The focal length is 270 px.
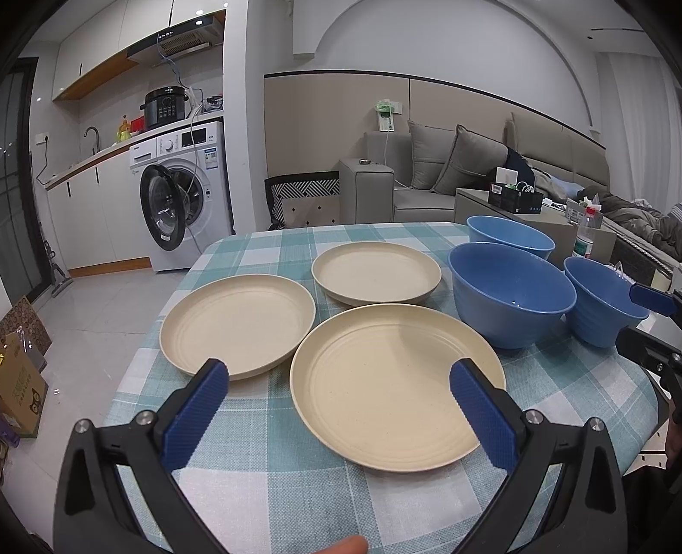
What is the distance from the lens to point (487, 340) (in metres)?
0.25

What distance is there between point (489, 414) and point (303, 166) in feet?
6.34

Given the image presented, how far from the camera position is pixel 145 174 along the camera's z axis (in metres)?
1.03

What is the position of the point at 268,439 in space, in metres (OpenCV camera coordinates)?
(-0.060, 0.135, 0.184)

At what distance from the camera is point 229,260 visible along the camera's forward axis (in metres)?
0.50

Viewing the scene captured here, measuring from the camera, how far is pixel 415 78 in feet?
4.91

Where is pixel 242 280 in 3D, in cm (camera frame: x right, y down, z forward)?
(-14.8, 0.5, 37.6)

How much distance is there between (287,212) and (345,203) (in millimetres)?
600

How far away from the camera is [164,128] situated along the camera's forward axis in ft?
3.48

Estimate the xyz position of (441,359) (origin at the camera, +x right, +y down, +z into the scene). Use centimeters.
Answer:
(10.6, 8.6, 25.3)

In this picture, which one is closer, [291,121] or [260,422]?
[260,422]

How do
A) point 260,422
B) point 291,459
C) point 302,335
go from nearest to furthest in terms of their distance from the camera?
1. point 291,459
2. point 260,422
3. point 302,335

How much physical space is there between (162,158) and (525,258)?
1589 mm

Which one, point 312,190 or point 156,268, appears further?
point 312,190

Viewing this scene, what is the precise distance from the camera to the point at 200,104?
1140 mm

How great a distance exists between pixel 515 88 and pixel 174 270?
307.4cm

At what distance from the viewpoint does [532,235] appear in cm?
40.4

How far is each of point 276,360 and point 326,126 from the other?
5.962 ft

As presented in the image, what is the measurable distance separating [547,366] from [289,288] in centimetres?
35.4

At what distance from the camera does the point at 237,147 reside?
119.4 cm

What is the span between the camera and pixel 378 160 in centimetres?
166.2

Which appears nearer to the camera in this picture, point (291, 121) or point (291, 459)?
point (291, 459)

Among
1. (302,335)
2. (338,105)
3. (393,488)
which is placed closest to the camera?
(393,488)
